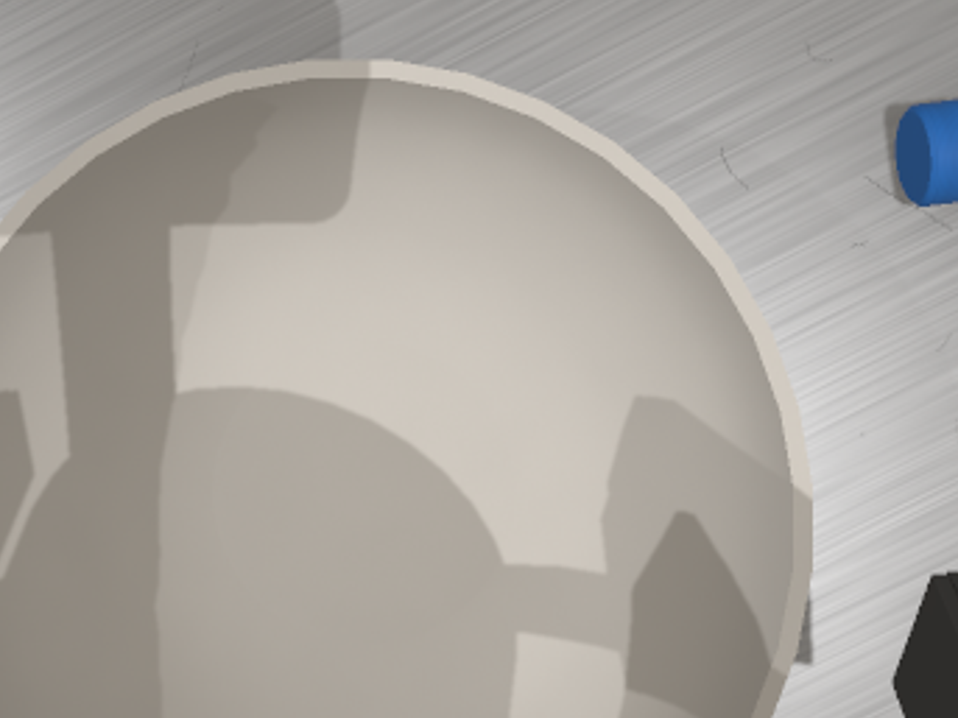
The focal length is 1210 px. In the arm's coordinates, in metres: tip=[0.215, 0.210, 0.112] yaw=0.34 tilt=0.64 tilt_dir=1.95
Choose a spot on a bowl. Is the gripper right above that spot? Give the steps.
Bowl: at (358, 493)
Spot straight below the gripper: (443, 494)
Offset right in the image ≈ -0.016 m
Offset up in the image ≈ 0.000 m
Image right, in the arm's axes = (cos(yaw), sin(yaw)) = (cos(0.34), sin(0.34)) = (0.943, 0.333)
Image up, in the arm's axes = (-sin(yaw), cos(yaw)) = (-0.333, 0.943)
Move = offset right * image right + offset up * image up = -0.016 * (0.943, 0.333) + 0.000 * (-0.333, 0.943) = (-0.015, -0.005) m
New position = tip + move = (0.215, 0.210) + (-0.015, -0.005) = (0.200, 0.205) m
Length of the move = sqrt((-0.015)^2 + (-0.005)^2) = 0.016 m
Lined up (within 0.02 m)? 0.016 < 0.02, so yes
